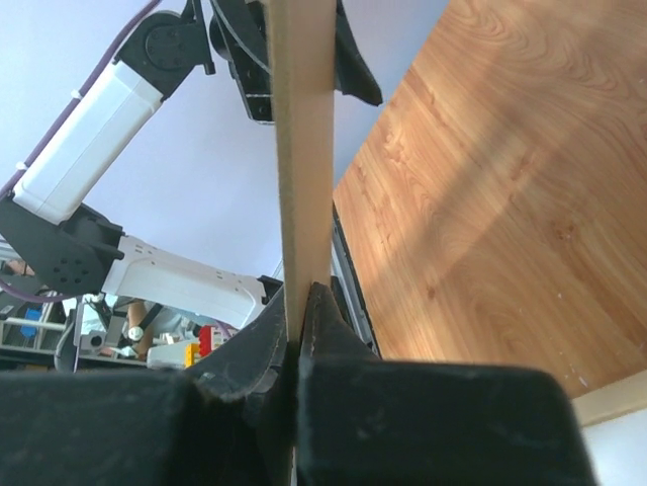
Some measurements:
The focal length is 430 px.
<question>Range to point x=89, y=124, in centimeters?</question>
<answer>Roughly 40.6 cm.</answer>
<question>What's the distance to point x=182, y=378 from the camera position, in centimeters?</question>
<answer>Roughly 3.9 cm.</answer>
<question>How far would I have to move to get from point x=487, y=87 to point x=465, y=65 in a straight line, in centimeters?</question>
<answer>Roughly 6.9 cm.</answer>
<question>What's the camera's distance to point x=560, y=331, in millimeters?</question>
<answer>Roughly 359 mm.</answer>
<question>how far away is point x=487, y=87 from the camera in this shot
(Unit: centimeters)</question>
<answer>Roughly 50.9 cm.</answer>
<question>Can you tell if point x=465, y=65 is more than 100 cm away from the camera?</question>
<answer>Nope.</answer>
